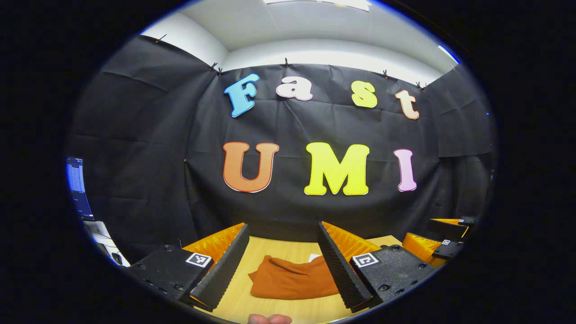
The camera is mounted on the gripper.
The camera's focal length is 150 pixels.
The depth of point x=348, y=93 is 27.4 in.
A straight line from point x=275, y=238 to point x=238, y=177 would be 16.5 in long.
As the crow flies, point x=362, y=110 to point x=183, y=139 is 43.2 in.
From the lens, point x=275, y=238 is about 26.3 in away.
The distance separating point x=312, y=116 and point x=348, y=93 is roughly 11.7 in.
